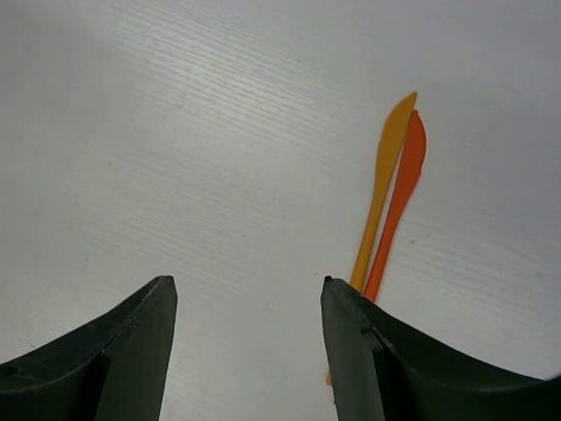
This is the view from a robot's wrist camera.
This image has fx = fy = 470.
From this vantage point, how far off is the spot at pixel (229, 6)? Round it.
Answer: around 0.31 metres
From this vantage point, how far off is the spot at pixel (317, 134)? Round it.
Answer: around 0.30 metres
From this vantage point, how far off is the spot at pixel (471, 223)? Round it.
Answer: around 0.29 metres
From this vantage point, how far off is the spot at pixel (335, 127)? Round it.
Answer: around 0.30 metres
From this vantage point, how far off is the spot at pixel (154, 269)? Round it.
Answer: around 0.30 metres
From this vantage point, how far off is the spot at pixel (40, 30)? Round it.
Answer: around 0.32 metres
